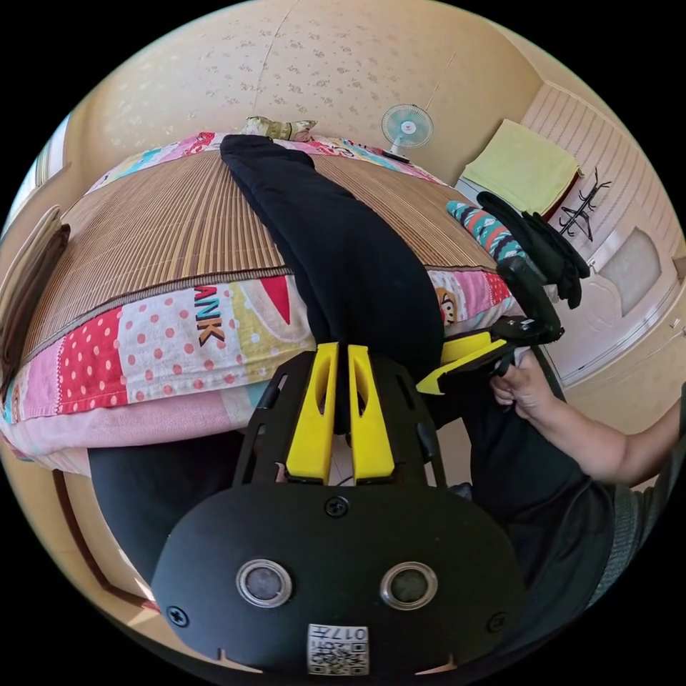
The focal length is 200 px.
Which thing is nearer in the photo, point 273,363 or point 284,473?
point 284,473

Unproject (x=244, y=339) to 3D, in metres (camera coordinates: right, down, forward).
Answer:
(-0.102, -0.011, 0.190)

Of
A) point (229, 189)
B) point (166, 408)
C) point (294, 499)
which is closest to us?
point (294, 499)

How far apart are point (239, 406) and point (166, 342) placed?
100 millimetres

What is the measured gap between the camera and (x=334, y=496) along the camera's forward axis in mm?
48

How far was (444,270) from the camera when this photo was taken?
34.9 cm

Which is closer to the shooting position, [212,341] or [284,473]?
[284,473]

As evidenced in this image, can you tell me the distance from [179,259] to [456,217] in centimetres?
86.9

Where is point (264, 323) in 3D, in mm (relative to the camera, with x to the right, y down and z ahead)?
(-84, -28, 200)

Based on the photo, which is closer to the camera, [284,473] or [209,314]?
[284,473]

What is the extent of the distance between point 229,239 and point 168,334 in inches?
6.35

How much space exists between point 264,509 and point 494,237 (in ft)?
2.595

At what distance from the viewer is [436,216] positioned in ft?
1.743

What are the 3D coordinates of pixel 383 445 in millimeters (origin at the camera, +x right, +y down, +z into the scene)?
(14, 35, 69)

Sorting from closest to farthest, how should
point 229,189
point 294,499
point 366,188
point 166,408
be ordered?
point 294,499, point 166,408, point 229,189, point 366,188

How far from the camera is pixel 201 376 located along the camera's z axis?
168 mm

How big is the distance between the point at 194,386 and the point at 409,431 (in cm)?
19.6

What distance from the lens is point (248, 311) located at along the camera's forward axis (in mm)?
195

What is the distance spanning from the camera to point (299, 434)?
0.236 feet

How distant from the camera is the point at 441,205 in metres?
0.661

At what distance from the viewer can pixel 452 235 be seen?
47.6 centimetres

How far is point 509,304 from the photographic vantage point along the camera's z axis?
44.8 centimetres

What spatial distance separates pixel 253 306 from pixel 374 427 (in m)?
0.181
